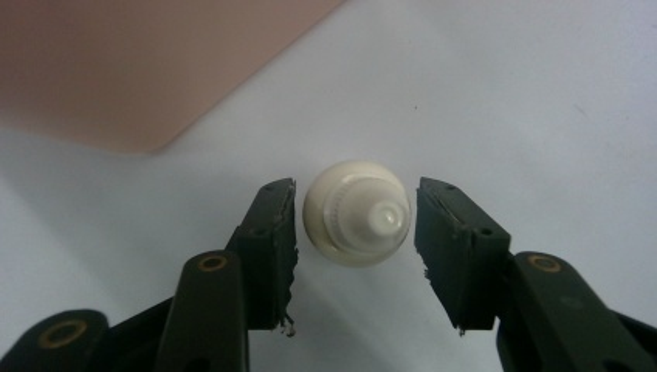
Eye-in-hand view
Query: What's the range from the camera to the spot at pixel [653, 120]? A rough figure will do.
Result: 152 mm
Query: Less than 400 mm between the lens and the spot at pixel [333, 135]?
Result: yes
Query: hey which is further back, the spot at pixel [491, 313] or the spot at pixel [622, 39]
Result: the spot at pixel [622, 39]
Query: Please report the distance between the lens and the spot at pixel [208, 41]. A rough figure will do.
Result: 101 mm
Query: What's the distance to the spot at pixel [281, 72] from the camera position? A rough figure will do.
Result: 145 mm
